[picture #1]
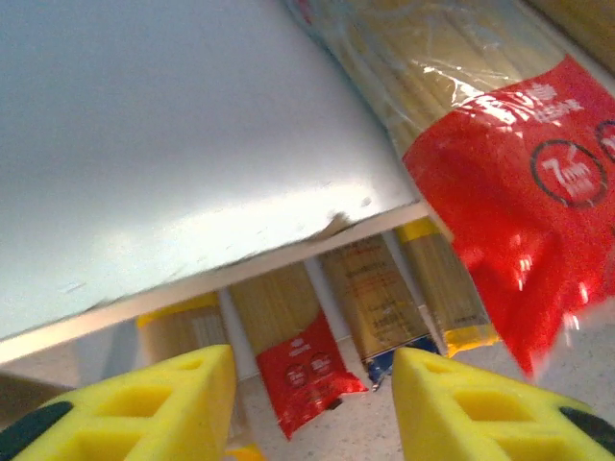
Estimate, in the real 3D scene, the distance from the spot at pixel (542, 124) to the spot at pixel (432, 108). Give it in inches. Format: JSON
{"result_in": 1.2}

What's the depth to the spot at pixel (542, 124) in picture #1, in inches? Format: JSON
{"result_in": 4.2}

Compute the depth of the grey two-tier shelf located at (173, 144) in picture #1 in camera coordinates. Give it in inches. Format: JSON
{"result_in": 5.1}

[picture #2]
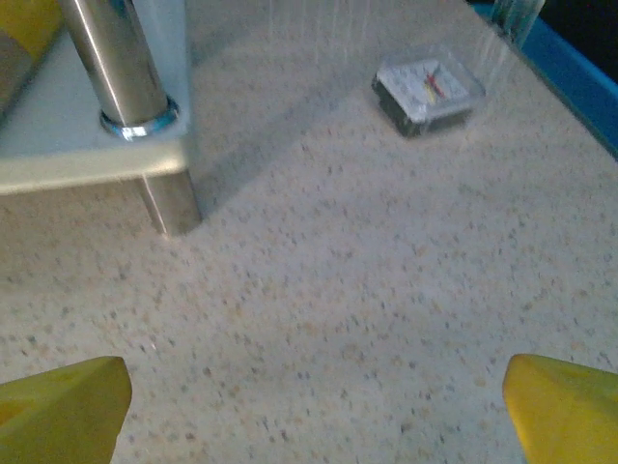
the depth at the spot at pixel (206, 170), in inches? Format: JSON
{"result_in": 9.1}

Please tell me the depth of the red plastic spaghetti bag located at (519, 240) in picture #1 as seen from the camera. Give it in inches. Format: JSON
{"result_in": 4.0}

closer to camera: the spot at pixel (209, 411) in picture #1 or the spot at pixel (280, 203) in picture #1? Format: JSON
{"result": "spot at pixel (209, 411) in picture #1"}

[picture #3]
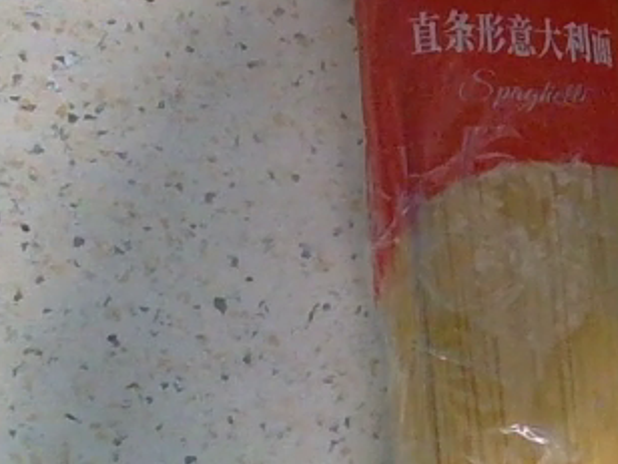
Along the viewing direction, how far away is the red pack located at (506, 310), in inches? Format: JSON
{"result_in": 7.7}

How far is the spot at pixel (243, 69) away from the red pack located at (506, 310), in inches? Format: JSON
{"result_in": 3.9}

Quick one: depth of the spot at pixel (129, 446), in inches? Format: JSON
{"result_in": 7.8}

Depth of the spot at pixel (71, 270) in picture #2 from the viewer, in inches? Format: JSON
{"result_in": 7.2}

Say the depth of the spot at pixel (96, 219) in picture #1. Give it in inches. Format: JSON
{"result_in": 4.5}

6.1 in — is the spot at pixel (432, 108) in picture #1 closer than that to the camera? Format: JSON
{"result": true}

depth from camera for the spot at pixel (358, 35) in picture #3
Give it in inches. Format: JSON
{"result_in": 8.7}

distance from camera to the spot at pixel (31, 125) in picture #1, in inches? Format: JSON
{"result_in": 5.1}

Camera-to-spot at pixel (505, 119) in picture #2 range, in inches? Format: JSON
{"result_in": 11.0}

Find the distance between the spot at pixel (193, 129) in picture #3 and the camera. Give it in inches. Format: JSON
{"result_in": 8.5}

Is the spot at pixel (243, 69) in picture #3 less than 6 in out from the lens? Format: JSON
{"result": false}

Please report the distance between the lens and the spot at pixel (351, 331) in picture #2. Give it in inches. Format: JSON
{"result_in": 6.7}

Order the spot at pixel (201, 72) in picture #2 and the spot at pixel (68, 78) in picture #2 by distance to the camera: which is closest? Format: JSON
{"result": "spot at pixel (68, 78) in picture #2"}

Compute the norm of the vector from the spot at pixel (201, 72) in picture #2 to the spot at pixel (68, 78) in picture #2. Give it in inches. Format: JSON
{"result_in": 5.8}

